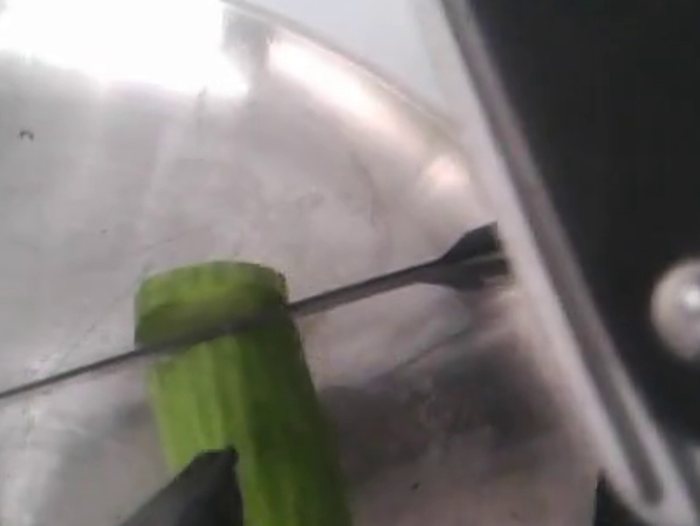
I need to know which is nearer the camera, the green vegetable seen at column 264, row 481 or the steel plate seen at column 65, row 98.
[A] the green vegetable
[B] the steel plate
A
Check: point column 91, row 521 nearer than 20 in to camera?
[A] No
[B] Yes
B
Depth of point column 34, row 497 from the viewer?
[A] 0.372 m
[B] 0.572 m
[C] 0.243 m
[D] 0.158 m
D
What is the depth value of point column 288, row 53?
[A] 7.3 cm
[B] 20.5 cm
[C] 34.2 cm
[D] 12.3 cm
B
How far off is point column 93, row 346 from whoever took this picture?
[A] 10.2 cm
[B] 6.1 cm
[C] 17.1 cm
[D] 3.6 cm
C
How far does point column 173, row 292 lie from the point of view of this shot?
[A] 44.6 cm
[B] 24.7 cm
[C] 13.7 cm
C
